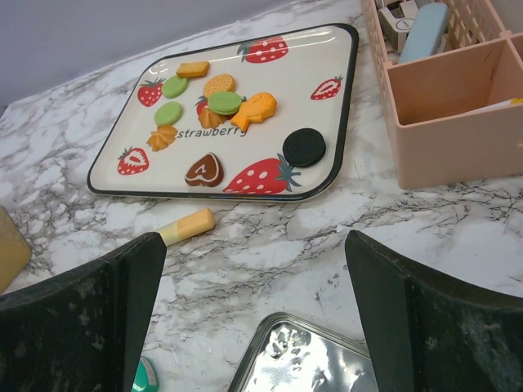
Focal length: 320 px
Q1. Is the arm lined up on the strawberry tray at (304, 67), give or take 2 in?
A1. No.

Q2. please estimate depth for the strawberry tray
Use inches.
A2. ~16.4 in.

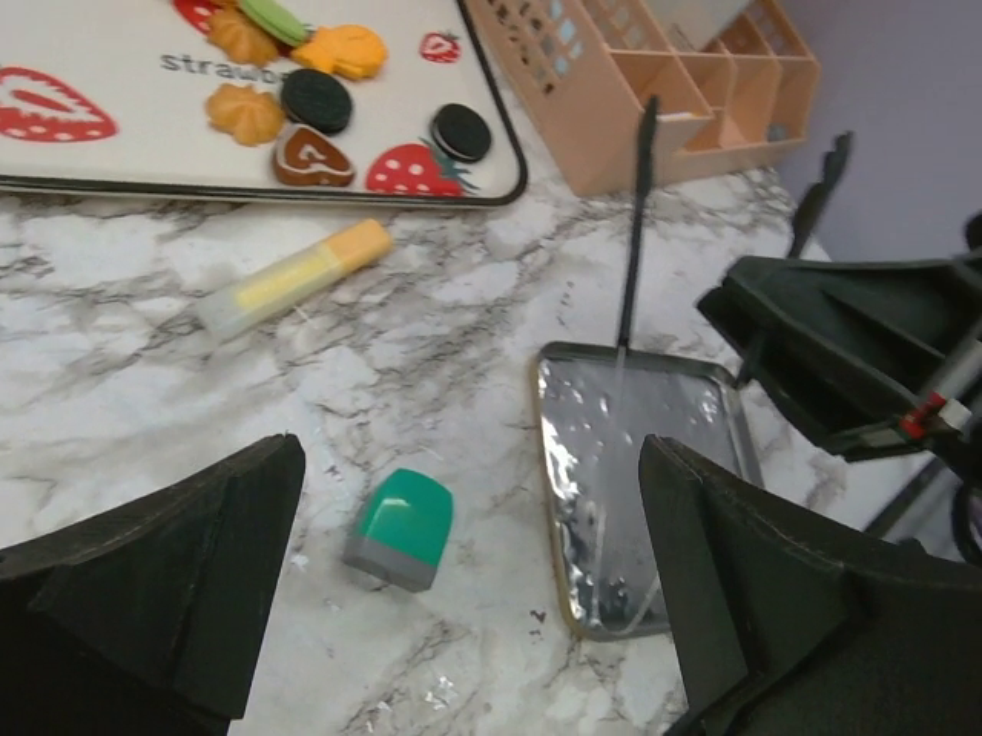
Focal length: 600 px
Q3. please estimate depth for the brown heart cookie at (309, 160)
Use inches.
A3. ~14.0 in.

